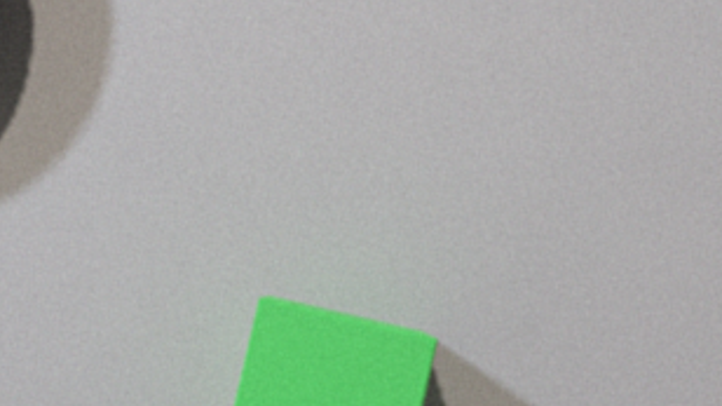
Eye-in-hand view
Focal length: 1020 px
**Question:** What's the 3D distance the spot at pixel (688, 327) to the spot at pixel (390, 160) in centimetres?
**Answer:** 11.6 cm

**Question:** For this image, determine the depth of the spot at pixel (688, 327). Measure in centimetres.
**Answer:** 34.6 cm

**Question:** Give me the range from the camera to the spot at pixel (336, 146). Measure in centimetres.
**Answer:** 34.8 cm

**Question:** At what distance from the camera does the spot at pixel (270, 76) appear in centimetres?
**Answer:** 34.9 cm

**Question:** Under 20 cm from the camera, the spot at pixel (228, 127)?
**Answer:** no

